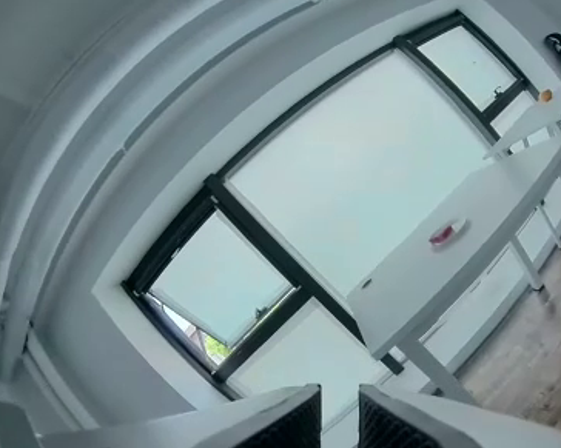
How far is the plate at pixel (444, 236) from where the picture was taken?
1. 58 cm 2. 246 cm 3. 120 cm 4. 504 cm
1.
What's the depth to the spot at pixel (378, 117)?
1. 81 cm 2. 143 cm
2.
Is it more than 260 cm from the camera to the spot at pixel (373, 54)?
1. No 2. Yes
1.
How much distance separates the camera from the spot at pixel (396, 134)?
1. 225 cm 2. 586 cm 3. 363 cm 4. 139 cm
4.
Give me the depth of the spot at pixel (338, 393).
1. 193 cm 2. 124 cm 3. 299 cm
2.
How far is the spot at pixel (190, 228) from where the picture was taken?
1. 270 cm 2. 146 cm
2.
Depth to the spot at pixel (346, 374), please.
1. 60 cm 2. 29 cm 3. 14 cm 4. 125 cm
4.
Camera distance of the spot at pixel (315, 150)?
1. 206 cm 2. 146 cm 3. 411 cm 4. 291 cm
2.
